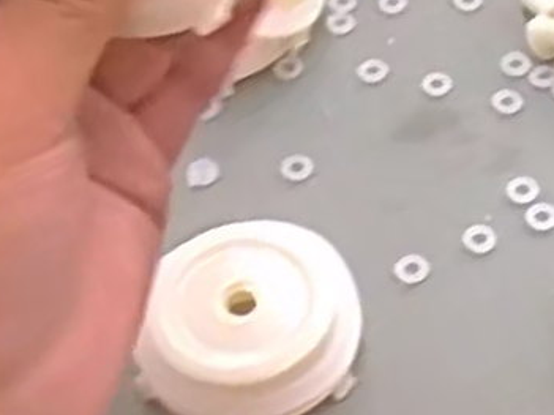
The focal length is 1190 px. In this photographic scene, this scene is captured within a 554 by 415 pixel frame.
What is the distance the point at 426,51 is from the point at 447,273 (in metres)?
0.086

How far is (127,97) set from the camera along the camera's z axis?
25.9 centimetres

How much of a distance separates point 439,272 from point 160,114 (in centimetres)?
10.4

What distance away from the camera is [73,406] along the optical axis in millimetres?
228

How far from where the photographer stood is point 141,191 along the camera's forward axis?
0.858 feet

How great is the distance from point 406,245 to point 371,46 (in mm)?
80

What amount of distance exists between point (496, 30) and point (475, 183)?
6.3 cm

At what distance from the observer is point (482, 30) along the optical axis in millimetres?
384

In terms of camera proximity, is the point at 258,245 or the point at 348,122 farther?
the point at 348,122

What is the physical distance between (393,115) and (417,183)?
0.092ft

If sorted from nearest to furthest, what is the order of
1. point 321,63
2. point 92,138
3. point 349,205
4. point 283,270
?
point 92,138 → point 283,270 → point 349,205 → point 321,63

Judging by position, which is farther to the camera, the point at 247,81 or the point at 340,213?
the point at 247,81

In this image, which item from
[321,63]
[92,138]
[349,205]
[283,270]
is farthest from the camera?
[321,63]

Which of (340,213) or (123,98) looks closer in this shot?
(123,98)

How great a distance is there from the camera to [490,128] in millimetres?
360

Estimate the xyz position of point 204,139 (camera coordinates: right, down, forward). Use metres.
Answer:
(-0.022, -0.021, 0.368)

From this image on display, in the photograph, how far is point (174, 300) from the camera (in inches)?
12.06

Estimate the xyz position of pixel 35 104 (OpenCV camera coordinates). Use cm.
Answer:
(-4.1, -1.8, 21.0)

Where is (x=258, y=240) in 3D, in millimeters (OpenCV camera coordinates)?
(-5, 9, 320)

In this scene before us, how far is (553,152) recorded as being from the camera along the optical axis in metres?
0.350

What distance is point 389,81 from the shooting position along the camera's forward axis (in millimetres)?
376

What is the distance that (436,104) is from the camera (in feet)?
1.206

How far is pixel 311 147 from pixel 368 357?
76 millimetres
